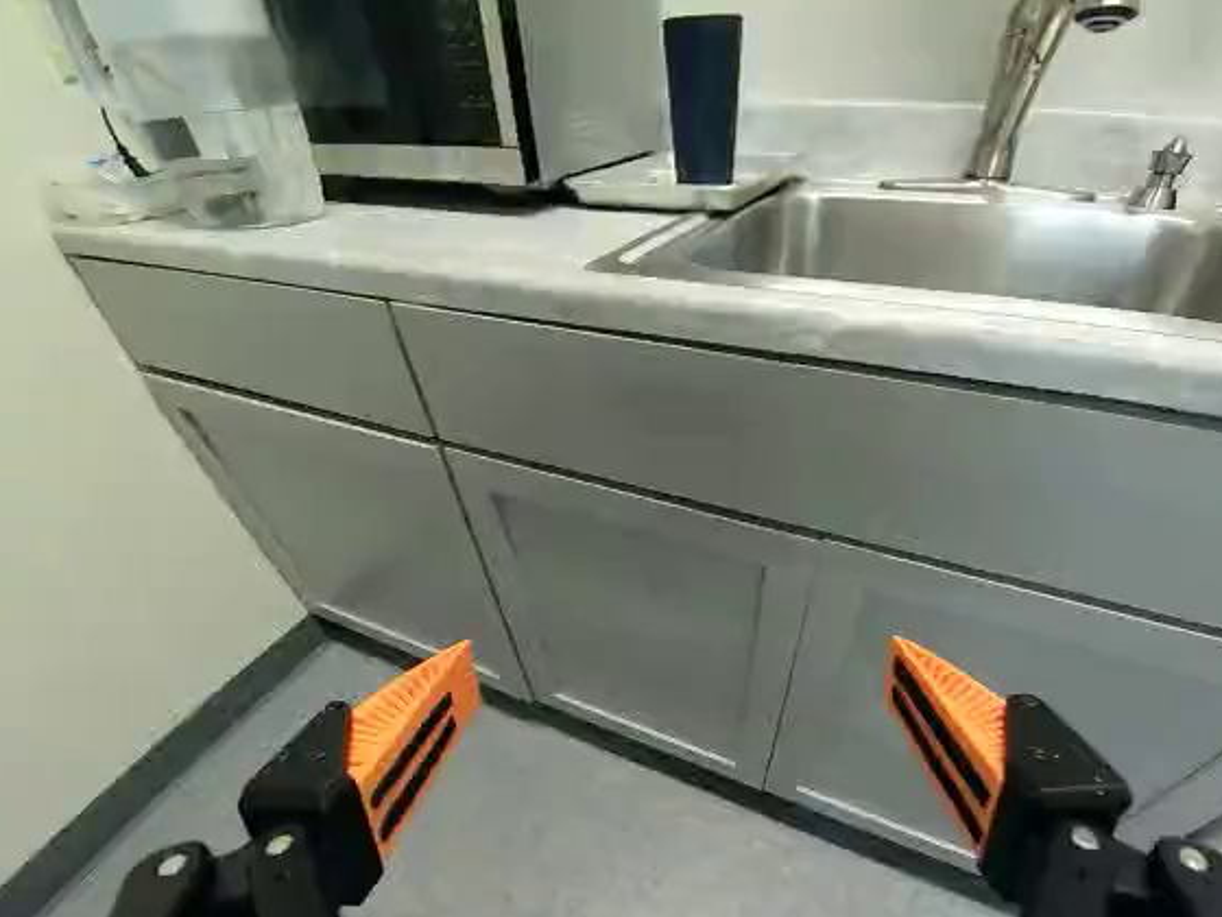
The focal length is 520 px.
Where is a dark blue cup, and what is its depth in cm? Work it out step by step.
Pixel: (703, 46)
Edge pixels: (671, 100), (738, 100)
Apparent size = 738 - 671 = 67 px
Physical size: about 7.8 cm
Distance = focal length * physical size / apparent size = 520 * 7.8 / 67 = 60.5 cm
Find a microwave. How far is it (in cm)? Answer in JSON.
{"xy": [498, 90], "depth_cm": 53.5}
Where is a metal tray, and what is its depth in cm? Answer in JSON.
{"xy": [636, 184], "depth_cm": 62.1}
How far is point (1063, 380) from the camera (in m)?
0.330
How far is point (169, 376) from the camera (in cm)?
78.2
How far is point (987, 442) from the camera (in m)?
0.373
